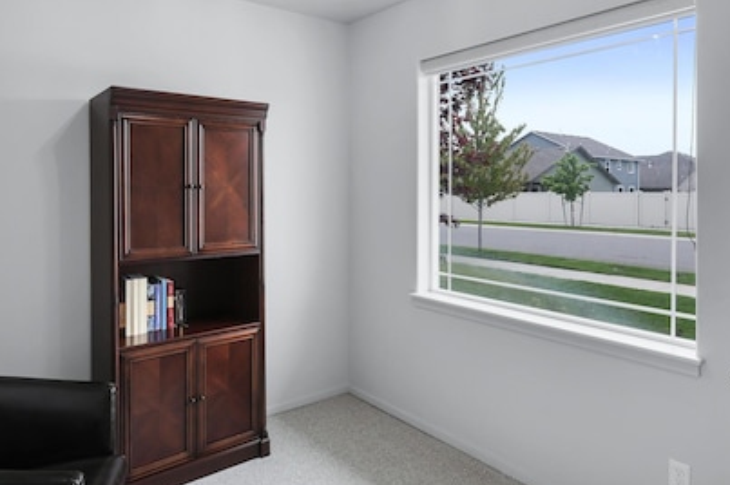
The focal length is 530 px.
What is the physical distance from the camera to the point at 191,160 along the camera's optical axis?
258 cm

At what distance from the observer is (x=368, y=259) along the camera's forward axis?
12.2 feet

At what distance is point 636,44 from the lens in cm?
243

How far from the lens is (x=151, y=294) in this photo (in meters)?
2.68

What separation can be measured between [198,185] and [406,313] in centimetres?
157

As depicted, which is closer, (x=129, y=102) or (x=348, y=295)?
(x=129, y=102)

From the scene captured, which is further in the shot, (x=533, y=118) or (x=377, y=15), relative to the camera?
(x=377, y=15)

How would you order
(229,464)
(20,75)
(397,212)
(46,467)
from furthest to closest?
(397,212)
(229,464)
(20,75)
(46,467)

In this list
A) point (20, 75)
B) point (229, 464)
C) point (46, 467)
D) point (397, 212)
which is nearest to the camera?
point (46, 467)

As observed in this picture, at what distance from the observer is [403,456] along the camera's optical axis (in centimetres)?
306

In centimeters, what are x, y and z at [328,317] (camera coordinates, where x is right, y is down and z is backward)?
(-27, 52, -380)

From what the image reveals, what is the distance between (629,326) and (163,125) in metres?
2.38

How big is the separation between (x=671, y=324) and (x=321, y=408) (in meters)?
2.18

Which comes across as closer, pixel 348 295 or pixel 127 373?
pixel 127 373

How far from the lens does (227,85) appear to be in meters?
3.16

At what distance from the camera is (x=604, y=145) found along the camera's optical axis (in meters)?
2.62

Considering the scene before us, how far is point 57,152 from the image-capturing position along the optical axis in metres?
2.53

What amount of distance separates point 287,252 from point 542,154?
170 centimetres

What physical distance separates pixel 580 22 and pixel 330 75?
173cm

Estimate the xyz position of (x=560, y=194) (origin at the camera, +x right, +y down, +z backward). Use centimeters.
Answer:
(100, -26, -281)

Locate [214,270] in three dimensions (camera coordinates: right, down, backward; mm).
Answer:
(-907, 162, -3103)

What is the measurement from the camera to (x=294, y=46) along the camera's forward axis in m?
3.45

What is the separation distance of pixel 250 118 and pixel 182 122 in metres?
0.40
